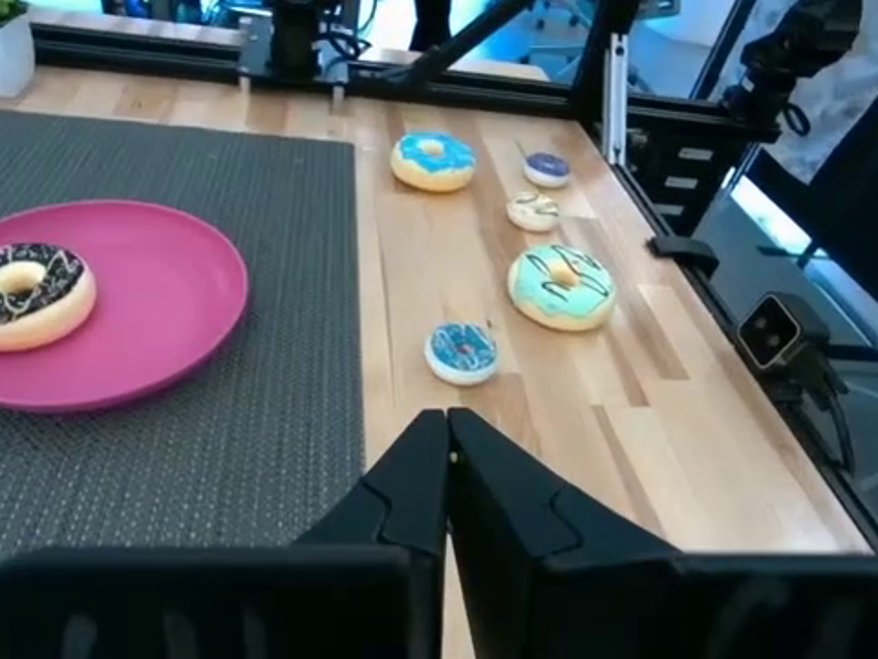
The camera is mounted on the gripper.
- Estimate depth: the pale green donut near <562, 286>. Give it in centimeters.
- 44.0 cm
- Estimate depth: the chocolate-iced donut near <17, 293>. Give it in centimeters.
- 34.4 cm
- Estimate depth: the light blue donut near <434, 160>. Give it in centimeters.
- 56.0 cm
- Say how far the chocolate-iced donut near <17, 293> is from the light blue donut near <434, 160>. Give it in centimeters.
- 36.5 cm
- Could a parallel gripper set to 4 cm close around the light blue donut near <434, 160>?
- no
